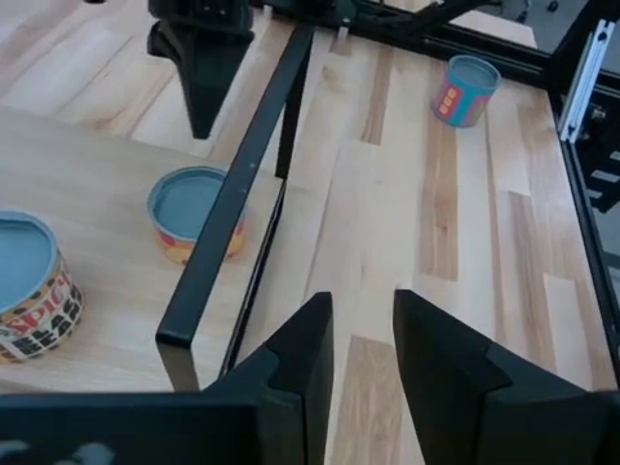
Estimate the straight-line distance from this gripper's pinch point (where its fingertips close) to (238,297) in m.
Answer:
0.188

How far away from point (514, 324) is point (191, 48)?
13.35 inches

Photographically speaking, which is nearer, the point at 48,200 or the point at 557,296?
the point at 48,200

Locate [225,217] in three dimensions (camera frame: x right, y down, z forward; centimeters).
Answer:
(-3.0, -0.5, 15.2)

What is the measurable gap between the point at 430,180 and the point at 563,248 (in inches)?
6.05

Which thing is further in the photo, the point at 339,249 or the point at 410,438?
the point at 339,249

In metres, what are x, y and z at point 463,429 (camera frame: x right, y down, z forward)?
(0.024, 0.031, 0.064)

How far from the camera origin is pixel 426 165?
46.0 centimetres

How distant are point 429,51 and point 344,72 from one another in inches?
5.70

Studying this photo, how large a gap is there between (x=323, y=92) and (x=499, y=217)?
24.9 cm

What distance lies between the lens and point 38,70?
0.446 m

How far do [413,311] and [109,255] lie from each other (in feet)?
0.832

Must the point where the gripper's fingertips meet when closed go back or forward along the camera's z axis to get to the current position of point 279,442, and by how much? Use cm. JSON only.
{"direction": "back", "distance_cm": 6.7}

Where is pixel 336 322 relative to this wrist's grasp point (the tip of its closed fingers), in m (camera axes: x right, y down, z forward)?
(0.008, 0.052, 0.225)

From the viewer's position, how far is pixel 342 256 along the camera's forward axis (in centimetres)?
37.2

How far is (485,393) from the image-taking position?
0.057 meters

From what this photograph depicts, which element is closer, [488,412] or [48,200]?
[488,412]

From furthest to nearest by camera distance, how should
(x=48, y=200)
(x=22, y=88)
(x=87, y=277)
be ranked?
1. (x=22, y=88)
2. (x=48, y=200)
3. (x=87, y=277)

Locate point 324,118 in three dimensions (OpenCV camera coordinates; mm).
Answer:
(17, -130, 478)

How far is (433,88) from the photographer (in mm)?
550

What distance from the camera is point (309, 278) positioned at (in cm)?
35.3

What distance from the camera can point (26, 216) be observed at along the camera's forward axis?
22.9cm

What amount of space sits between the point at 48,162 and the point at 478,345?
1.144ft

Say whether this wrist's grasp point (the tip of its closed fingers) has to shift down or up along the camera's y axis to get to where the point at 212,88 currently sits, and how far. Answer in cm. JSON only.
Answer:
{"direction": "up", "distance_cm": 12.2}

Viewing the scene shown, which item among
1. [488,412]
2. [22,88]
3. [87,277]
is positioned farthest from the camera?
[22,88]

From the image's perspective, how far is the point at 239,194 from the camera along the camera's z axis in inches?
6.30

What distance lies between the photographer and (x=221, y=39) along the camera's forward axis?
11.47 inches
